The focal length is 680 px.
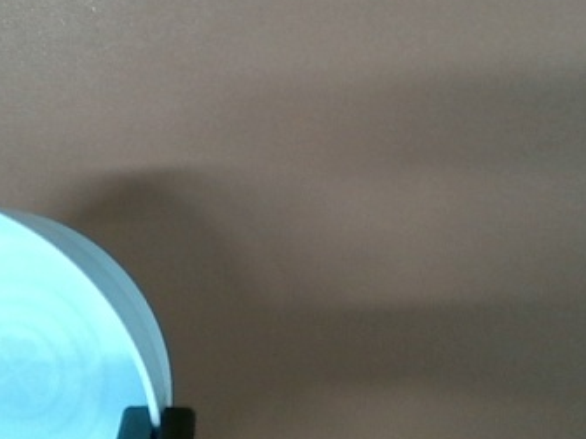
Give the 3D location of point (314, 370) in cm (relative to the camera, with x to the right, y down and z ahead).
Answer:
(0.7, 5.5, 25.1)

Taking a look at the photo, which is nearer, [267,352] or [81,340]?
[81,340]

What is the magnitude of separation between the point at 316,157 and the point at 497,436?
0.397 ft

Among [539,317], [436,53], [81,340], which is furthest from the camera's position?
[539,317]

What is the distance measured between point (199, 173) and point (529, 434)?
0.150 meters

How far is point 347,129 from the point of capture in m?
0.229

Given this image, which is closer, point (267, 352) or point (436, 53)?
point (436, 53)

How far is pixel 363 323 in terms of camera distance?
246 millimetres

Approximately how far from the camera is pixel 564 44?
0.723 ft

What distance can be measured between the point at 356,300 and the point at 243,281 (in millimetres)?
41

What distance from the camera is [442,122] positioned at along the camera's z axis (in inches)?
8.96

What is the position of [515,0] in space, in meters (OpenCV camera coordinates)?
(0.069, -0.068, 0.218)

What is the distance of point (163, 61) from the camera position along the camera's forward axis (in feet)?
0.740

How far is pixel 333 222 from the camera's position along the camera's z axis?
0.237m

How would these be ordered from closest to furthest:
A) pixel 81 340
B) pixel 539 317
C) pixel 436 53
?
pixel 81 340
pixel 436 53
pixel 539 317

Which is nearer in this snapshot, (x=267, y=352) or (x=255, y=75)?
(x=255, y=75)

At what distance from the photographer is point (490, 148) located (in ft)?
0.751

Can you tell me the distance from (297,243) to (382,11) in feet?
0.270

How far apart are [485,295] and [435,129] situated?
0.060m

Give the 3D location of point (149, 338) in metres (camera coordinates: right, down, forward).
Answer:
(-0.035, 0.029, 0.161)

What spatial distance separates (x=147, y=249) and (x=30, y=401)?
7.0cm

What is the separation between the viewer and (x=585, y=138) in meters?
0.227

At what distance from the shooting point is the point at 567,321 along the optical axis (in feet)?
0.795
